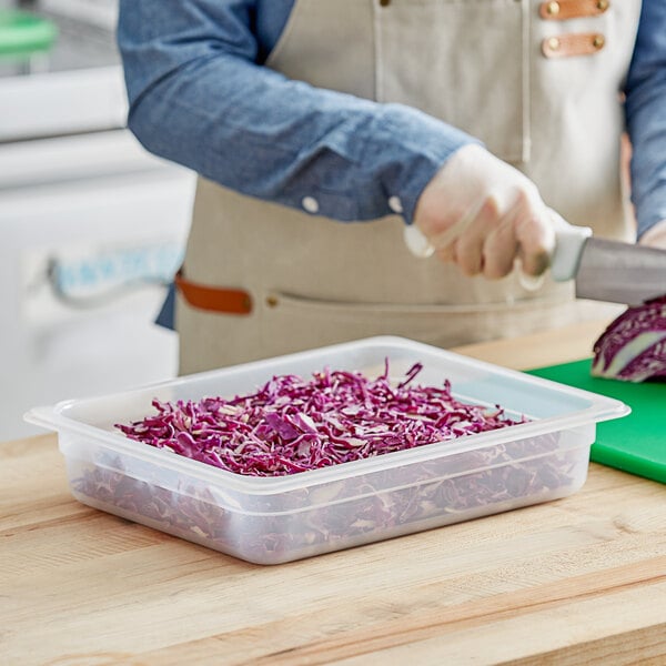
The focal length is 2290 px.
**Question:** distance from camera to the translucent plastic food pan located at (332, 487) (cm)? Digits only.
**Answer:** 136

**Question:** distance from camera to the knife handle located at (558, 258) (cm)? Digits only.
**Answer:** 168

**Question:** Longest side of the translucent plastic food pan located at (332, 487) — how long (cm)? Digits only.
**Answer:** 34

